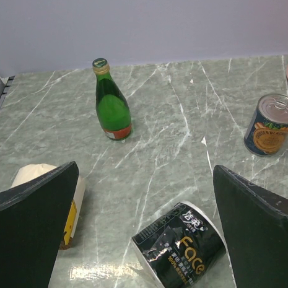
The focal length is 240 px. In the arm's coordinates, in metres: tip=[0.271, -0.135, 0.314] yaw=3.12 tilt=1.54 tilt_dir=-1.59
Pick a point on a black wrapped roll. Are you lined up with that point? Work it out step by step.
Black wrapped roll: at (181, 246)
Where the gripper would land if lowered straight down: (151, 251)
Gap right in the image ≈ 0.038 m
Gap up in the image ≈ 0.007 m
Image right, in the arm's axes = (cos(yaw), sin(yaw)) = (cos(3.12), sin(3.12)) = (-1.000, 0.022)
Image up, in the arm's axes = (-sin(yaw), cos(yaw)) = (-0.022, -1.000)
Move = gap right * image right + gap up * image up = 0.038 * (-1.000, 0.022) + 0.007 * (-0.022, -1.000) = (-0.038, -0.006) m
Goal = tip + move = (0.271, -0.135) + (-0.038, -0.006) = (0.233, -0.141) m
Length of the move = sqrt((-0.038)^2 + (-0.006)^2) = 0.038 m
Lined up (within 0.02 m)? 0.038 >= 0.02, so no
